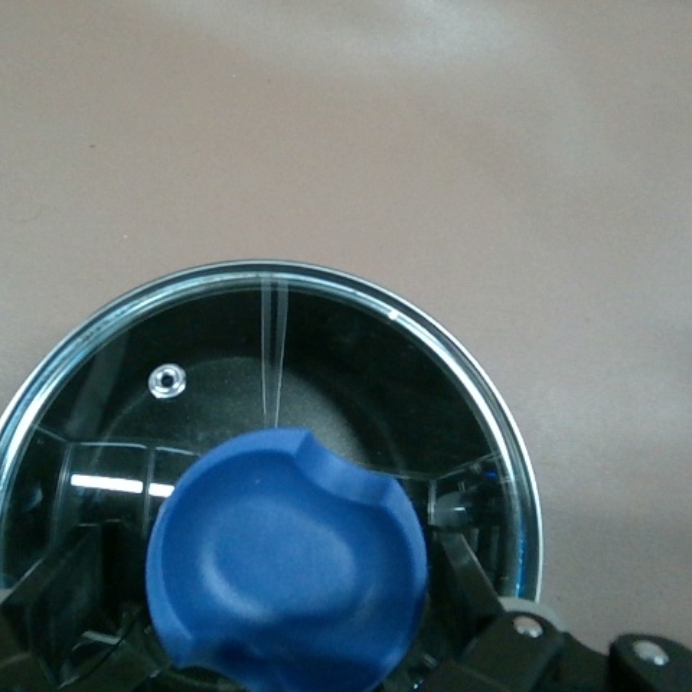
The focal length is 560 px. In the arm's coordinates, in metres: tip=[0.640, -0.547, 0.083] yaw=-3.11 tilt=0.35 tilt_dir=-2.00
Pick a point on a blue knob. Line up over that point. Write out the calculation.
Blue knob: pixel (289, 562)
Going straight down, the gripper lands at: (269, 563)
Gap right in the picture: about 0.000 m
Gap up in the picture: about 0.005 m
Picture right, in the arm's axes = (cos(yaw), sin(yaw)) = (cos(-3.11), sin(-3.11)) = (-1.000, -0.032)
Picture up, in the arm's axes = (-sin(yaw), cos(yaw)) = (0.032, -1.000)
Move = gap right * picture right + gap up * picture up = 0.000 * (-1.000, -0.032) + 0.005 * (0.032, -1.000) = (0.000, -0.005) m
Target = tip + move = (0.640, -0.547) + (0.000, -0.005) = (0.640, -0.552) m
Distance to move = sqrt(0.000^2 + (-0.005)^2) = 0.005 m
Lined up before the move (within 0.02 m)? 0.005 < 0.02, so yes
